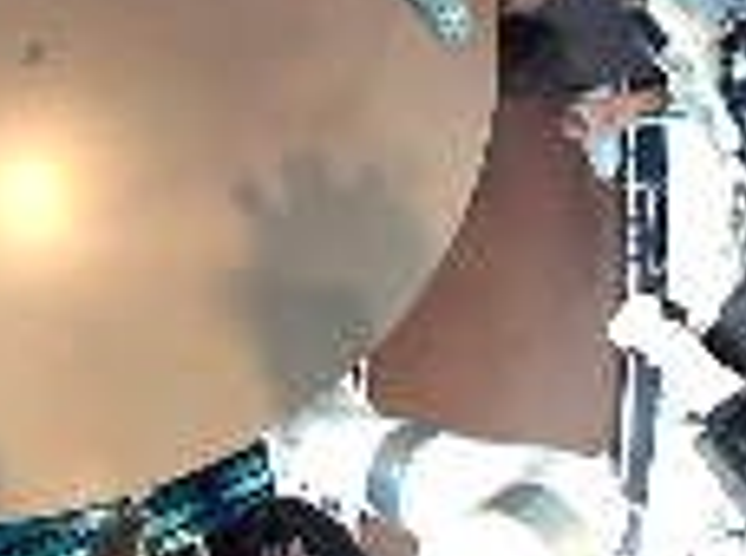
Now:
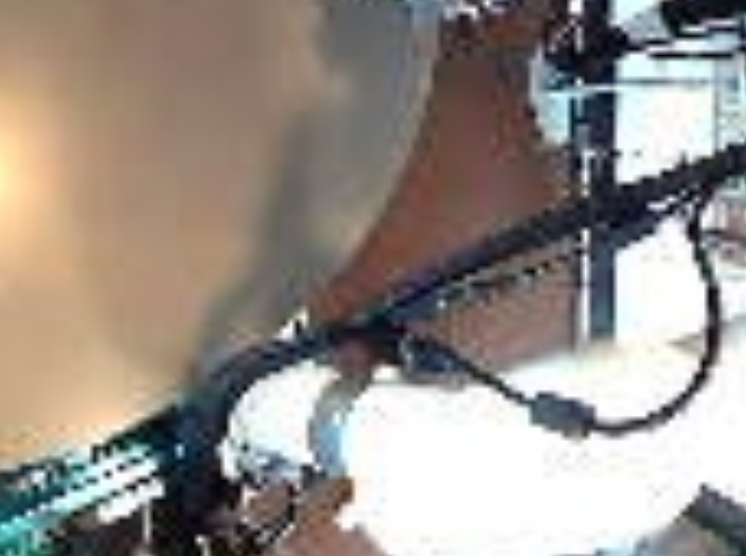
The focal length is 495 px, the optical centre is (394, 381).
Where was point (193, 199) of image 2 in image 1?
[258, 250]
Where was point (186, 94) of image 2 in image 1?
[252, 146]
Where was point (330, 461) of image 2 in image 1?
[387, 508]
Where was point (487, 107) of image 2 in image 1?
[538, 141]
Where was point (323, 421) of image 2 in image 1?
[382, 471]
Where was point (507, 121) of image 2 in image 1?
[557, 154]
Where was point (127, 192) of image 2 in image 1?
[194, 243]
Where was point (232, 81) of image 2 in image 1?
[296, 132]
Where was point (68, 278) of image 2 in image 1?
[136, 326]
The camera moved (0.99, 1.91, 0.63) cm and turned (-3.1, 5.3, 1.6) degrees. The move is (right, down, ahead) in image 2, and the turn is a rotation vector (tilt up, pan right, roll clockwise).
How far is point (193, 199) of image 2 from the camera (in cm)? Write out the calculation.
Same point in image 1: (258, 250)
Lens distortion: too large to triangulate
Estimated depth ~ 34.0 cm
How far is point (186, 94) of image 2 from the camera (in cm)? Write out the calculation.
Same point in image 1: (252, 146)
Lens distortion: too large to triangulate
Estimated depth ~ 31.6 cm
